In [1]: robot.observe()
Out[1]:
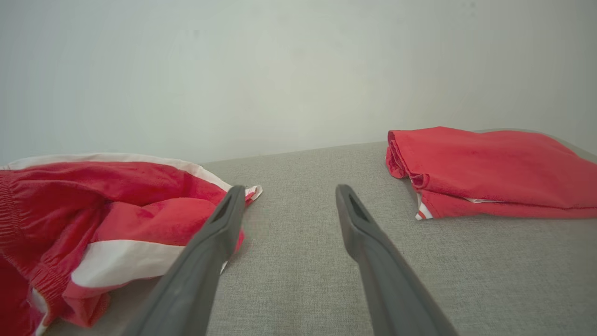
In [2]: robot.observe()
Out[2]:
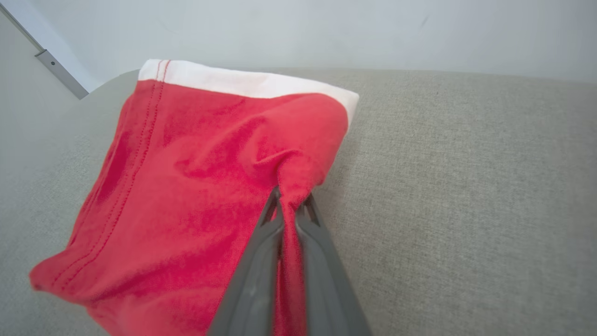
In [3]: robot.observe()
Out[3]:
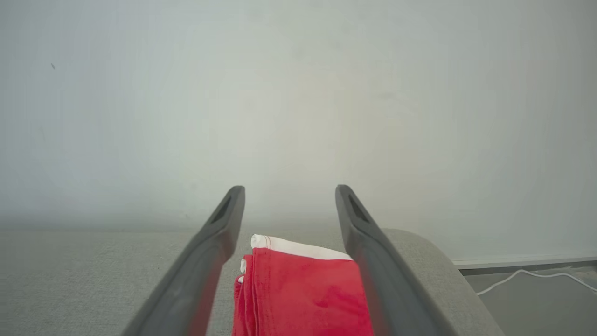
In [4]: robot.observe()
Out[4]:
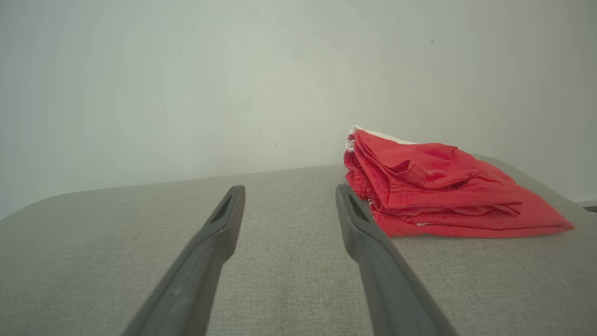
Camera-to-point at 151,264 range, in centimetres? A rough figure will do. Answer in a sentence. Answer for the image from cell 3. The estimated depth of the point at 151,264 from the camera is 26 cm.
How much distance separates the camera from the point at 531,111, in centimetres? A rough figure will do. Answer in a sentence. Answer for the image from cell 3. The point at 531,111 has a depth from the camera of 45 cm.
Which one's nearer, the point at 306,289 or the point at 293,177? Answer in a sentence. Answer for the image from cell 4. Looking at the point at 306,289 and the point at 293,177, the camera sits closer to the point at 306,289.
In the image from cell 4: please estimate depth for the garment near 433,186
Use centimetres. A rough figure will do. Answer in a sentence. From the lens, the garment near 433,186 is about 23 cm away.
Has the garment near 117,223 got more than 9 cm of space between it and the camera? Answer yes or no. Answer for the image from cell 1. yes
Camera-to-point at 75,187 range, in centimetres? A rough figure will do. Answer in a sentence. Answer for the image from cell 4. The point at 75,187 is at a depth of 66 cm.
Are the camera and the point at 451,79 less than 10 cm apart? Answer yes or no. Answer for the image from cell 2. no
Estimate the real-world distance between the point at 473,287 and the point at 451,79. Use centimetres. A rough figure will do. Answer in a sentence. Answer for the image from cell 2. The direct distance between the point at 473,287 and the point at 451,79 works out to 18 cm.
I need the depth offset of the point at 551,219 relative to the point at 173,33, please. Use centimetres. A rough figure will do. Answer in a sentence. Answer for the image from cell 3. Subtracting the depth of the point at 173,33 from that of the point at 551,219 gives 30 cm.
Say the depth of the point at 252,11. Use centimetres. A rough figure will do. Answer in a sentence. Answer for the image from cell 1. Looking through the camera, the point at 252,11 is about 44 cm away.
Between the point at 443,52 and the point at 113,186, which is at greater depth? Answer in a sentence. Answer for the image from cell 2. Of the point at 443,52 and the point at 113,186, the one sitting further away is the point at 443,52.
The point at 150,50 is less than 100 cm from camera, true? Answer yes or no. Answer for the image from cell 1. yes
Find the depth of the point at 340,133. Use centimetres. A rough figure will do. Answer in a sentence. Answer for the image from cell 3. The camera depth at the point at 340,133 is 43 cm.
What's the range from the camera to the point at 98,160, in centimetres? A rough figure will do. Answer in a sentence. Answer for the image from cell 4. The depth of the point at 98,160 is 61 cm.
